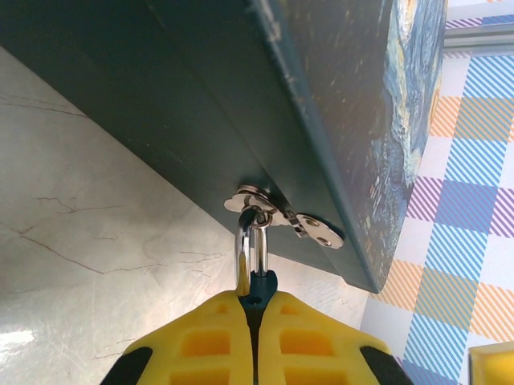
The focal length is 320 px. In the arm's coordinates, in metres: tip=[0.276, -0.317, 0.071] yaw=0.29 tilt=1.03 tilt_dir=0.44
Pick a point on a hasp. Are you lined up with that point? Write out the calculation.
Hasp: at (277, 216)
Where the gripper would land, going straight down: (136, 265)
Gap right in the picture ~ 0.013 m
Gap up in the picture ~ 0.026 m
Picture right, in the arm's axes = (cos(yaw), sin(yaw)) = (cos(0.29), sin(0.29)) = (0.958, 0.286)
Picture up, in the arm's axes = (-sin(yaw), cos(yaw)) = (-0.286, 0.958)
Move = gap right * picture right + gap up * picture up = 0.013 * (0.958, 0.286) + 0.026 * (-0.286, 0.958) = (0.005, 0.029) m
Target = tip + move = (0.276, -0.317) + (0.005, 0.029) = (0.281, -0.288) m
Length of the move = sqrt(0.005**2 + 0.029**2) = 0.029 m
Lined up (within 0.02 m)? 0.029 >= 0.02, so no
